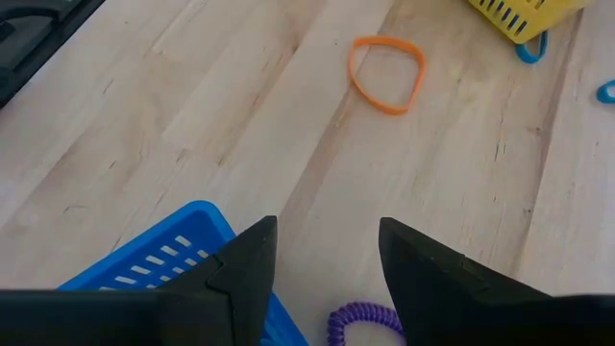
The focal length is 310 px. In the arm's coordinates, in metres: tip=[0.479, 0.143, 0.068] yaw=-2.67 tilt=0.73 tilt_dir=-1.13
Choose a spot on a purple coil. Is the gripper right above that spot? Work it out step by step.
Purple coil: pixel (361, 311)
Where the gripper would land: (319, 253)
Offset right in the picture ~ 0.023 m
Offset up in the picture ~ -0.031 m
Picture right, in the arm's axes = (cos(yaw), sin(yaw)) = (cos(-2.67), sin(-2.67)) = (-0.891, -0.454)
Picture up, in the arm's axes = (-sin(yaw), cos(yaw)) = (0.454, -0.891)
Move = offset right * picture right + offset up * picture up = 0.023 * (-0.891, -0.454) + (-0.031) * (0.454, -0.891) = (-0.035, 0.017) m
Goal = tip + move = (0.479, 0.143) + (-0.035, 0.017) = (0.444, 0.160) m
Length of the move = sqrt((-0.035)**2 + 0.017**2) = 0.039 m
Lined up (within 0.02 m)? 0.039 >= 0.02, so no
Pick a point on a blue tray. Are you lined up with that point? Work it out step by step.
Blue tray: pixel (188, 235)
Where the gripper would land: (319, 253)
Offset right in the picture ~ -0.062 m
Offset up in the picture ~ 0.001 m
Picture right, in the arm's axes = (cos(yaw), sin(yaw)) = (cos(-2.67), sin(-2.67)) = (-0.891, -0.454)
Picture up, in the arm's axes = (-sin(yaw), cos(yaw)) = (0.454, -0.891)
Move = offset right * picture right + offset up * picture up = -0.062 * (-0.891, -0.454) + 0.001 * (0.454, -0.891) = (0.056, 0.027) m
Goal = tip + move = (0.479, 0.143) + (0.056, 0.027) = (0.535, 0.170) m
Length of the move = sqrt(0.056**2 + 0.027**2) = 0.062 m
Lined up (within 0.02 m)? 0.062 >= 0.02, so no
